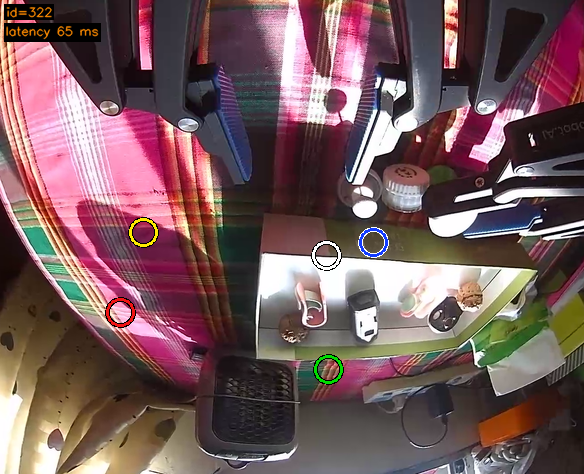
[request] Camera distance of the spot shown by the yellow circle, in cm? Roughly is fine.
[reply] 18 cm
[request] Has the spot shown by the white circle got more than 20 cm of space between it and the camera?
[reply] no
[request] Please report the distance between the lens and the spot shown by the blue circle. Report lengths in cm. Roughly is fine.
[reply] 16 cm
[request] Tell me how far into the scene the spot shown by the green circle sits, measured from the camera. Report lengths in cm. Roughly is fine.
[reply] 36 cm
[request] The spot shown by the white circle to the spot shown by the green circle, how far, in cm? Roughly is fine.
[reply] 28 cm
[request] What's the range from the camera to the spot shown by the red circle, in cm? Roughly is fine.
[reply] 25 cm
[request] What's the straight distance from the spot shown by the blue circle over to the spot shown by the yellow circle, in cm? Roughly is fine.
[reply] 16 cm
